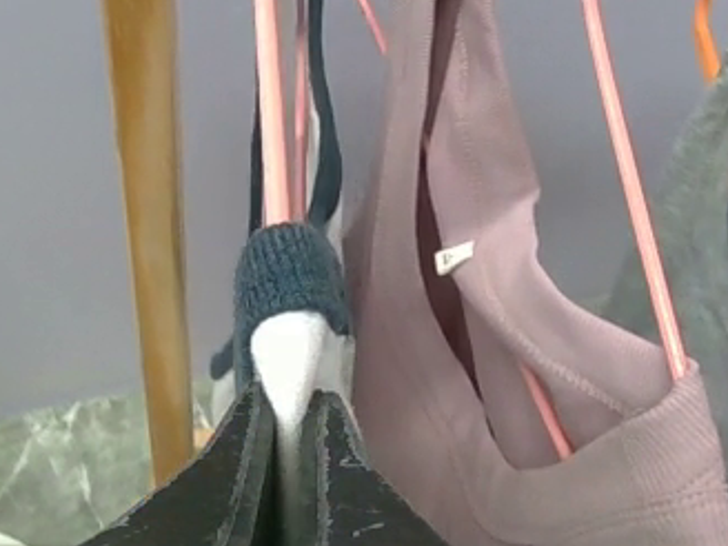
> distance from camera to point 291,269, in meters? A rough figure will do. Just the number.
0.14
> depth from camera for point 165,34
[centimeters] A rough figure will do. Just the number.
23
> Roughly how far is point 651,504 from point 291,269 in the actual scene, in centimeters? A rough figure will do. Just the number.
15
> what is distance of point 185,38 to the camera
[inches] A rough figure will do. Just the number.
20
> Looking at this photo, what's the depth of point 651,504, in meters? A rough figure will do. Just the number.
0.24
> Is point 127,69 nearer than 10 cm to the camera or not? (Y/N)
N.
